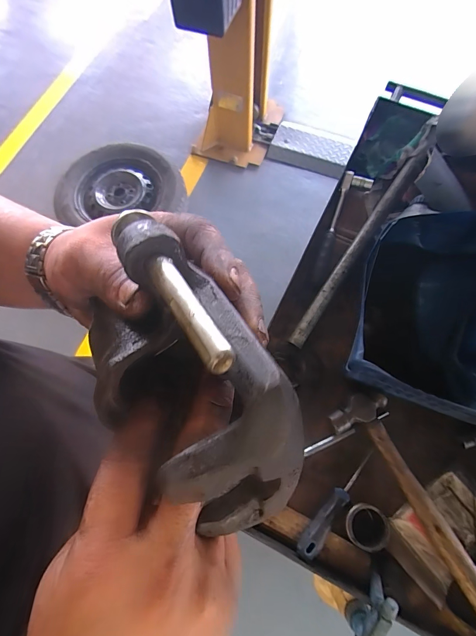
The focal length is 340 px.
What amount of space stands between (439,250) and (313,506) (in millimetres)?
452

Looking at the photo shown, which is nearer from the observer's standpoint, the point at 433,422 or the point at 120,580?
the point at 120,580

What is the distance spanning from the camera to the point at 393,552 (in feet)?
1.399

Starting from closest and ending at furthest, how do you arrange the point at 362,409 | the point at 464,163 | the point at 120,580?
the point at 120,580
the point at 362,409
the point at 464,163

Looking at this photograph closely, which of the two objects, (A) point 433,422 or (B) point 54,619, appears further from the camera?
(A) point 433,422

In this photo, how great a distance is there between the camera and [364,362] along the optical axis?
1.436 ft

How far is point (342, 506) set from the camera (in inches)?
17.42

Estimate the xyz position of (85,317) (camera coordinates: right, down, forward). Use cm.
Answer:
(-10.0, 0.0, 22.0)

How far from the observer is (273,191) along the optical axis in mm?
1707

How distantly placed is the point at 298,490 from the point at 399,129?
70.3 centimetres

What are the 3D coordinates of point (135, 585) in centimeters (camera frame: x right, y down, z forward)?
(-3.9, 10.0, 12.7)

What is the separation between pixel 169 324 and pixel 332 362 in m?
0.439

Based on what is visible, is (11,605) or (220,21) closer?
(11,605)

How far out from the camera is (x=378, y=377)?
1.509ft

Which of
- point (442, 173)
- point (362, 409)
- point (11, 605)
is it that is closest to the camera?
point (11, 605)

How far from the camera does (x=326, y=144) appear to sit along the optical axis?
1664 millimetres

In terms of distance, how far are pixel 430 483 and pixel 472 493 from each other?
5.3cm

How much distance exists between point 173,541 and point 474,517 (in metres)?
0.490

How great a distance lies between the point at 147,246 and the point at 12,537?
0.182 m

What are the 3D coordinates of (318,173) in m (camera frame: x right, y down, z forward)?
(0.398, -0.713, 1.663)

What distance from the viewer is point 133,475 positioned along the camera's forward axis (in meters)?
0.145

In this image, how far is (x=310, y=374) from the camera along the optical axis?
53.8 centimetres

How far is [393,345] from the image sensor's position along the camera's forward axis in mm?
777
